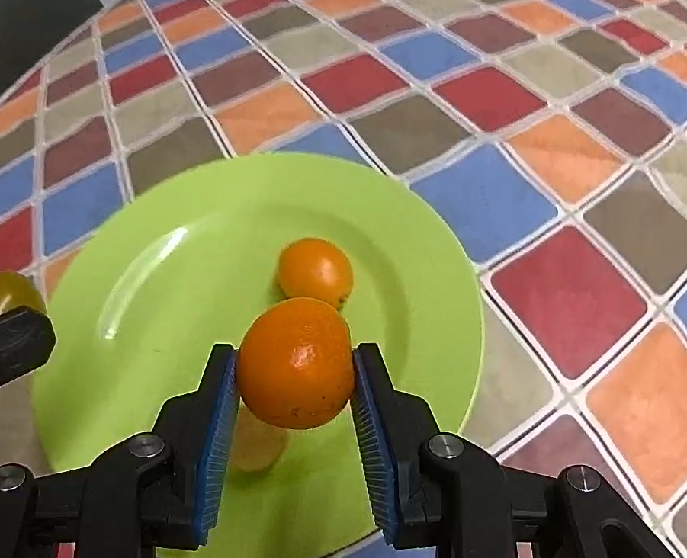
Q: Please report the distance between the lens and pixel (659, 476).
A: 16.2 cm.
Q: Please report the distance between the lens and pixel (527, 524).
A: 7.3 cm.
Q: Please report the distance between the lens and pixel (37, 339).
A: 11.1 cm.
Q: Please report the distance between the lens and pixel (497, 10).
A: 39.9 cm.
